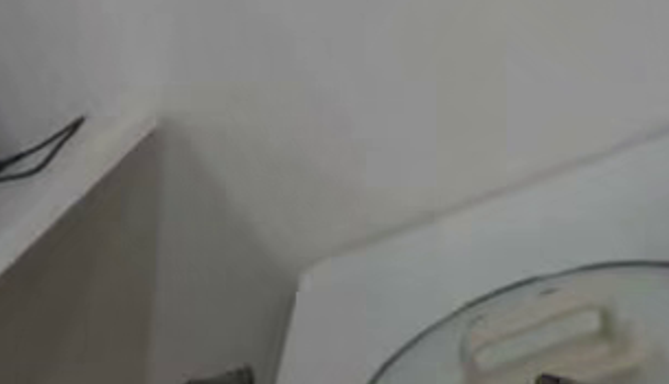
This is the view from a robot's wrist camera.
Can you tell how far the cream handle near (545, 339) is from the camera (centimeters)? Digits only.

40.0

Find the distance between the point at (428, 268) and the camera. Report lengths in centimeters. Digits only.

60.4

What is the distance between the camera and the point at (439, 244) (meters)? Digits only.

0.638

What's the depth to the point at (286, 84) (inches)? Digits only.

25.9

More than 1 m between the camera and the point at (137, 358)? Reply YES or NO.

NO

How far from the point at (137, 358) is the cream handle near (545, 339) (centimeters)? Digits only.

51.2

